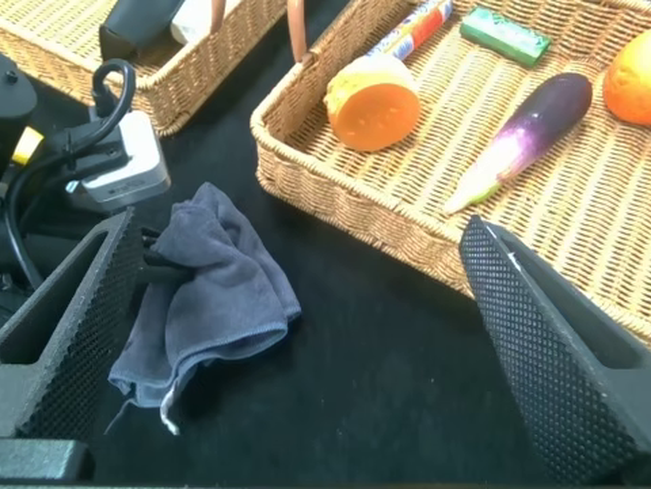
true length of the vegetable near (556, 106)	167 millimeters
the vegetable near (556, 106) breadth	37 millimeters
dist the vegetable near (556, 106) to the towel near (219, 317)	321 millimeters
